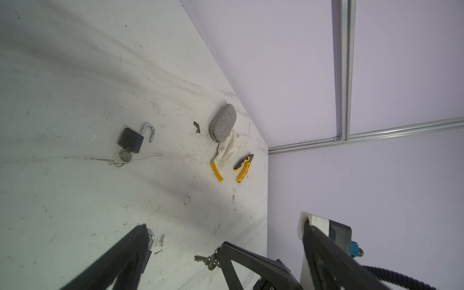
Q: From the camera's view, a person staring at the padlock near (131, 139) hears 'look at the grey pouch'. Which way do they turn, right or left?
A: right
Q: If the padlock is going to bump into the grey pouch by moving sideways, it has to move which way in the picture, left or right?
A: right
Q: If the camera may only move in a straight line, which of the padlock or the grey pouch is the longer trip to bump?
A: the grey pouch
